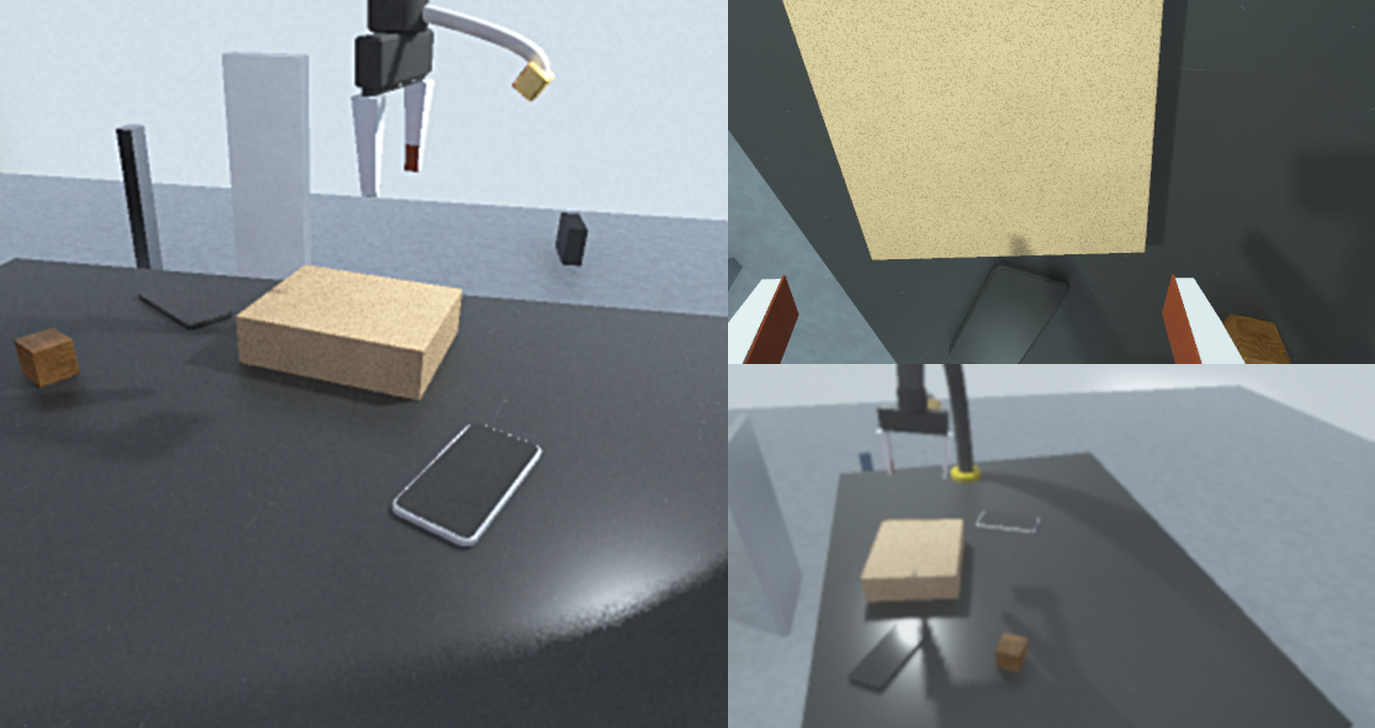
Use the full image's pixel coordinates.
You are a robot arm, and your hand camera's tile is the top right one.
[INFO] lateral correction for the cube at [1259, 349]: Right.
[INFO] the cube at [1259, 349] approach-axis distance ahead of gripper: 16.5 cm.
